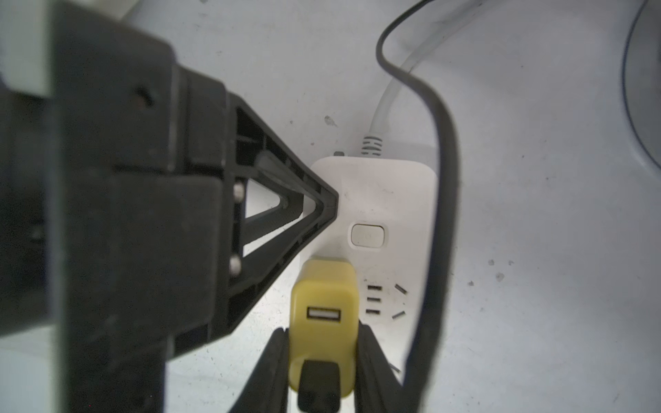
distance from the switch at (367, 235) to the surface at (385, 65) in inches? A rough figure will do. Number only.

4

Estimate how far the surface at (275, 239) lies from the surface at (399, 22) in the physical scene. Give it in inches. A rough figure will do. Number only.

6

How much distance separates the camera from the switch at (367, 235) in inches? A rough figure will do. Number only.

6

